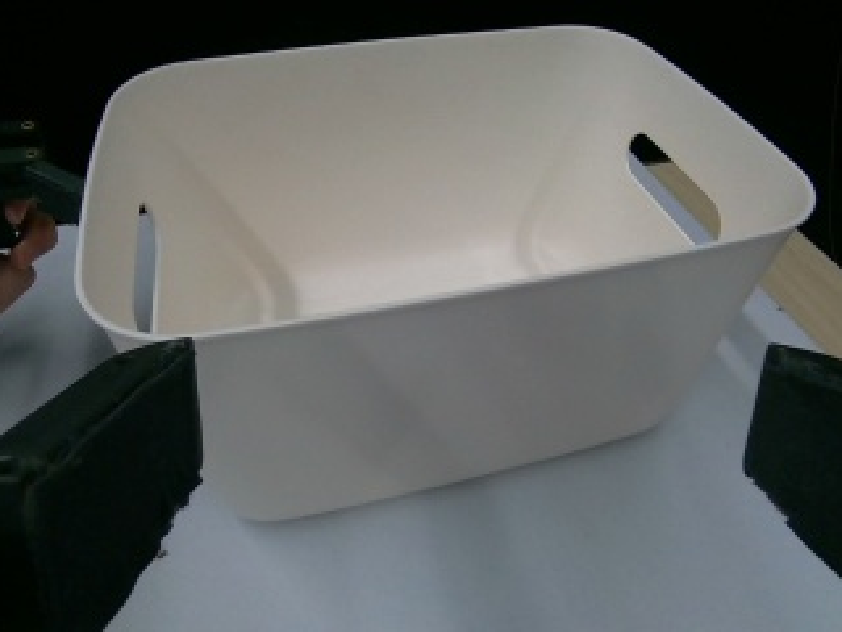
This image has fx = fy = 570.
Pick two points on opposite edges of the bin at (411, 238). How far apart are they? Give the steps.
Actual size ≈ 22.5 cm
Opposite edges: (422, 37), (471, 474)
Size in the image = √((471 - 422)² + (474 - 37)²) = 440 px
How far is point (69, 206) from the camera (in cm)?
23.8
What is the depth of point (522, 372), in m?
0.219
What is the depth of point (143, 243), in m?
0.406
